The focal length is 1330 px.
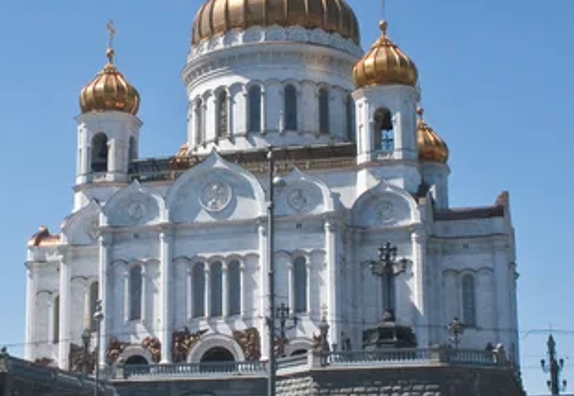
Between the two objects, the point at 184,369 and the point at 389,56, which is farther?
the point at 389,56

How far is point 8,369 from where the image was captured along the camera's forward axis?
49.3 m

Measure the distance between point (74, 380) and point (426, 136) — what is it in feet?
82.7

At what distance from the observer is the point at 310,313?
5699 centimetres

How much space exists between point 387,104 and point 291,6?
918 centimetres

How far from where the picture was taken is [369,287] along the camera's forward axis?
58.4 metres

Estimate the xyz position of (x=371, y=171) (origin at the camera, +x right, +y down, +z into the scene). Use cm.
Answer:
(376, -120, 5976)

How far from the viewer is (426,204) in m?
58.6

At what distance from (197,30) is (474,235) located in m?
19.2

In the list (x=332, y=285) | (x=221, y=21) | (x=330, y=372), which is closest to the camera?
(x=330, y=372)

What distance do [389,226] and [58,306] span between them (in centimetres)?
1675

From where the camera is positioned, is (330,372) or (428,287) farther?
(428,287)

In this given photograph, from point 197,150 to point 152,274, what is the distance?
9.61 meters

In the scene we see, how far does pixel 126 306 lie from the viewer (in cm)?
5939

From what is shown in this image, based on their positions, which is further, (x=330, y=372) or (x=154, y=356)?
(x=154, y=356)

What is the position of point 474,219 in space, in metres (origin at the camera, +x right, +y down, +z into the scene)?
(8.37, 0.94, 59.71)

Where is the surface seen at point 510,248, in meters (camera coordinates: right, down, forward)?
(9.94, 2.27, 59.86)

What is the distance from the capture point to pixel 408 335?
154 feet

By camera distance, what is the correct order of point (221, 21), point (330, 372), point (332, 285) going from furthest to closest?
point (221, 21) > point (332, 285) > point (330, 372)

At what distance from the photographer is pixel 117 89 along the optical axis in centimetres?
6490

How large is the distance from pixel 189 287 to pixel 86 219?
281 inches

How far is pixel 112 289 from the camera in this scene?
5963 centimetres

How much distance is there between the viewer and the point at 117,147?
64.5 m
